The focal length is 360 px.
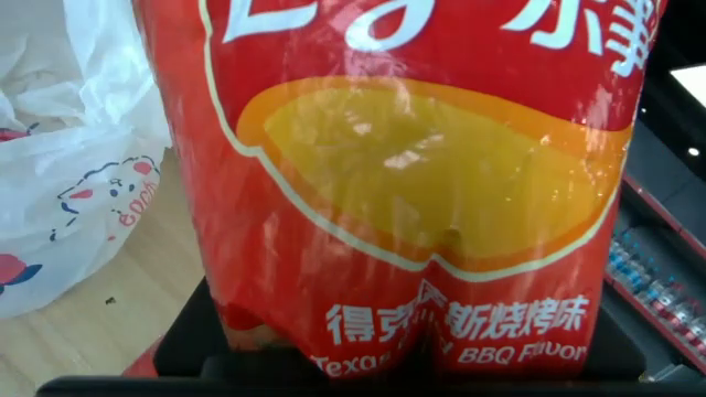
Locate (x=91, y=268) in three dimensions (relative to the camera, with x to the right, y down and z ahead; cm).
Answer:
(-15.2, 4.0, 20.7)

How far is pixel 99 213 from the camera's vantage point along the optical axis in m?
0.20

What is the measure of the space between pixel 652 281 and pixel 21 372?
2170 millimetres

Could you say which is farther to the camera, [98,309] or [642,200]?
[642,200]

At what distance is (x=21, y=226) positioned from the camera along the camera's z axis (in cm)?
16.1

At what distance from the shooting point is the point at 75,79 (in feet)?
0.97

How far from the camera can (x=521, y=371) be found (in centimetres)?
6.2

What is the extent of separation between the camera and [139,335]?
222 millimetres

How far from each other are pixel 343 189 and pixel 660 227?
2213 millimetres

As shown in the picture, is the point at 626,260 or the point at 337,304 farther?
the point at 626,260

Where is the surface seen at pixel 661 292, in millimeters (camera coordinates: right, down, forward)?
(1417, 427, 1636)

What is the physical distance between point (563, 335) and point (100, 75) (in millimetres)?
330

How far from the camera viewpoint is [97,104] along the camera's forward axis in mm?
271

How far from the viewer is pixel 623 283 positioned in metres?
1.69

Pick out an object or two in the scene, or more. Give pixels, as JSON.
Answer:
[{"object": "chip bag", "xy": [408, 186]}]

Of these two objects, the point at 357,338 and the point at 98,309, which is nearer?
the point at 357,338

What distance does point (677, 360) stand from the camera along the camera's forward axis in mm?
1640

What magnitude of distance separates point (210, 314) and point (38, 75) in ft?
1.13
